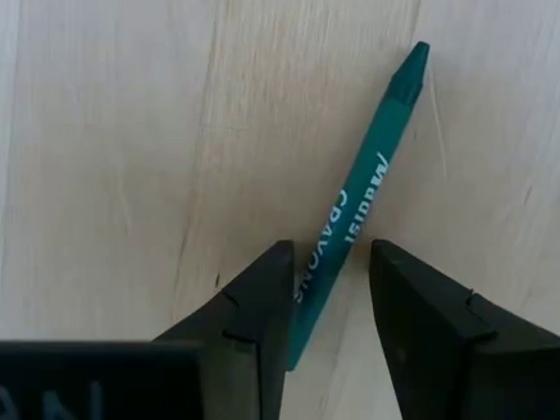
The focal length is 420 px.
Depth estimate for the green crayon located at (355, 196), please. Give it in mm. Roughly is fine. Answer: 102
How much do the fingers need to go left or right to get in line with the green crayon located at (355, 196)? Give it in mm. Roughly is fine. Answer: right 5
